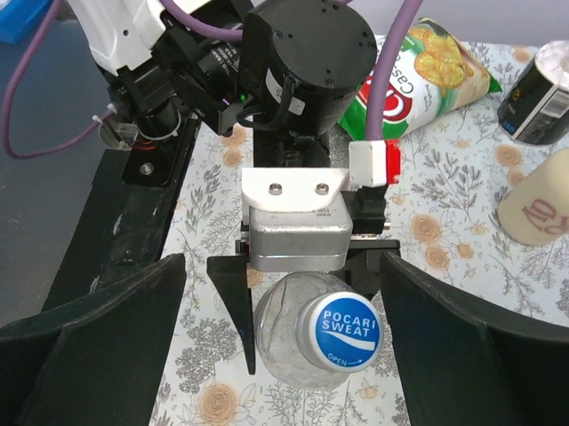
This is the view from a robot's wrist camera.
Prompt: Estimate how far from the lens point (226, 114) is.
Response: ~25.0cm

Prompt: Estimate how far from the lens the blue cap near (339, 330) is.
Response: ~12.7cm

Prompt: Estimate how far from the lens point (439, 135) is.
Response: ~52.2cm

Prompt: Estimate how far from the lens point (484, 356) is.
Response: ~7.1cm

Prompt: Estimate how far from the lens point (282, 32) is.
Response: ~17.5cm

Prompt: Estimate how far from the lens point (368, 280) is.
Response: ~20.9cm

